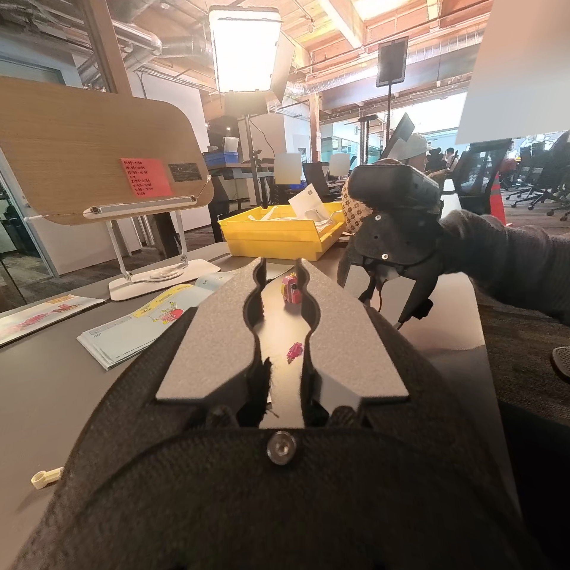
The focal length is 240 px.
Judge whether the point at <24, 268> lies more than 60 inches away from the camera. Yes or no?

Yes.

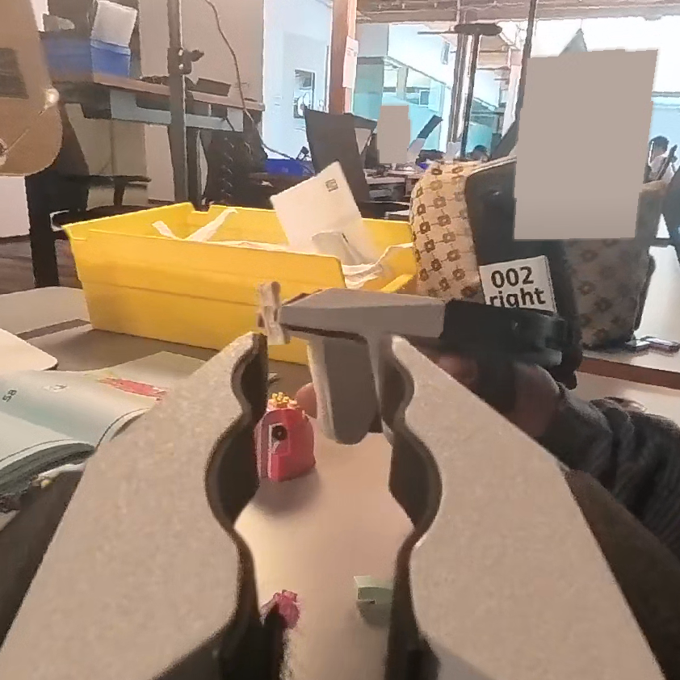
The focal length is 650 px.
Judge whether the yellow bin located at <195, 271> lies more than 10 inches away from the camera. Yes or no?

Yes.

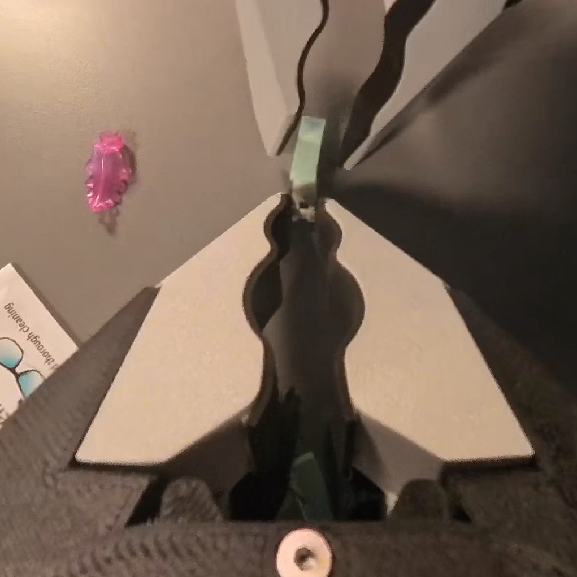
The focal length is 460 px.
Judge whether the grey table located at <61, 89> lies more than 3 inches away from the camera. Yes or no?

Yes.

